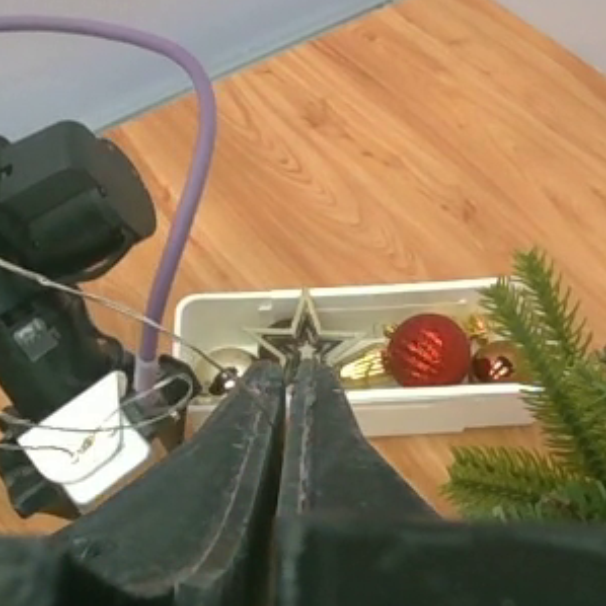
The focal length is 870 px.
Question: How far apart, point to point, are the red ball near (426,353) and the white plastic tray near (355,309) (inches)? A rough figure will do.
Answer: Somewhere around 3 inches.

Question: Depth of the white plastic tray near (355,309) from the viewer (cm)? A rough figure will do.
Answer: The camera is 64 centimetres from the white plastic tray near (355,309).

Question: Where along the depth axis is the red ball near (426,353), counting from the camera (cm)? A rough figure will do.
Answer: About 59 centimetres from the camera.

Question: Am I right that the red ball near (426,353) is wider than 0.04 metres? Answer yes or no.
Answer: Yes.

